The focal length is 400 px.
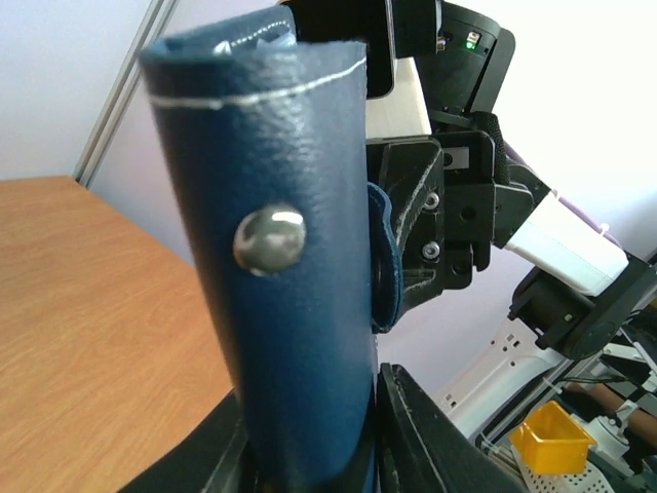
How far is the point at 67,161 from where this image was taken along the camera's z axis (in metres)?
0.799

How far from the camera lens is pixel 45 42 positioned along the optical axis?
601 millimetres

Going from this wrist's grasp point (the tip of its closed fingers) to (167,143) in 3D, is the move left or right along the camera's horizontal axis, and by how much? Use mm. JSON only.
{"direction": "left", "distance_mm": 19}

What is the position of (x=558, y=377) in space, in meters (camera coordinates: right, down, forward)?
(0.447, 0.256, 0.762)

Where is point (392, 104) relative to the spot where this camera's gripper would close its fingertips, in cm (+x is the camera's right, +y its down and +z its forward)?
(2.7, -9.2, 7.2)

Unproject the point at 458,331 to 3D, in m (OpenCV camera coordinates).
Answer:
(0.270, 0.178, 0.812)

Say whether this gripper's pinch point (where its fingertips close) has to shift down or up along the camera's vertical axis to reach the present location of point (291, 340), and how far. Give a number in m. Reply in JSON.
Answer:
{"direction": "up", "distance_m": 0.020}

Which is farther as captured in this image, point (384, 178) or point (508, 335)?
point (508, 335)

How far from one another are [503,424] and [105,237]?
0.849 m

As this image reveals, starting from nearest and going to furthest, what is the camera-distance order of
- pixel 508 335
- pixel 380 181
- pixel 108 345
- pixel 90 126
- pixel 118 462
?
pixel 380 181
pixel 118 462
pixel 508 335
pixel 108 345
pixel 90 126

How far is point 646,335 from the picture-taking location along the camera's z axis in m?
0.678

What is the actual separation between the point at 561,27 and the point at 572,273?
19.71 inches

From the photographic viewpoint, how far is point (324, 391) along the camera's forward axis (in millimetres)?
61

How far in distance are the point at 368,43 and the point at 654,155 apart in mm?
758

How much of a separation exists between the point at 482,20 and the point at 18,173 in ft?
2.635

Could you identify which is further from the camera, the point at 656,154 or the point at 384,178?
the point at 656,154

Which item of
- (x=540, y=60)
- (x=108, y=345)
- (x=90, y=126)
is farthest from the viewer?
(x=90, y=126)

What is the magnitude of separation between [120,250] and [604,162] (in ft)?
2.838

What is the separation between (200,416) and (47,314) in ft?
0.780

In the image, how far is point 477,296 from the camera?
0.789 metres

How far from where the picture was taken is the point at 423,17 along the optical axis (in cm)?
14.6

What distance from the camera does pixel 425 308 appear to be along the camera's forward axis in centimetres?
81.0

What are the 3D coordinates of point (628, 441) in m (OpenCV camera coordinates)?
(0.928, 0.604, 1.218)

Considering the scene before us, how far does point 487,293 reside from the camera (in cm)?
78.5

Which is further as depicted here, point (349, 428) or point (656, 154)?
point (656, 154)

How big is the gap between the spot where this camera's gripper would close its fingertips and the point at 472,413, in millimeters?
447

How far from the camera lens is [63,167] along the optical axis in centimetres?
80.0
